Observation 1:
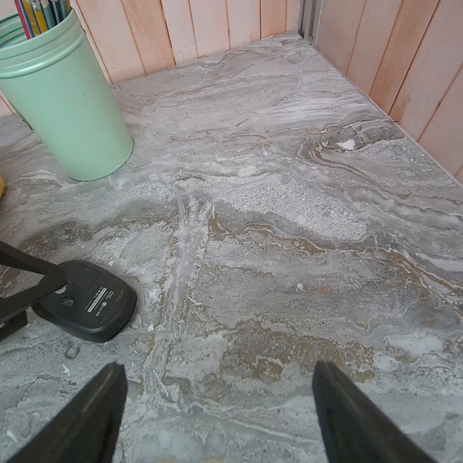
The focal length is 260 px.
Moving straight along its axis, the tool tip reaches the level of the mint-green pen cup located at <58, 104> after 25.0 cm.
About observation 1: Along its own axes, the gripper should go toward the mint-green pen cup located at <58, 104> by 18.3 cm left and 7.4 cm up.
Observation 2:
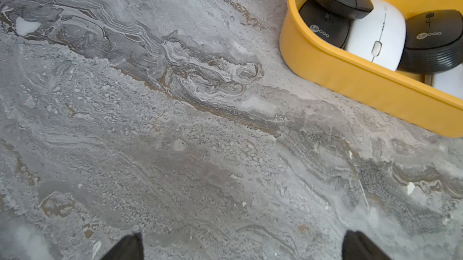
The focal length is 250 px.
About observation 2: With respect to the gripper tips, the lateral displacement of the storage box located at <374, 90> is 12.0 cm right.
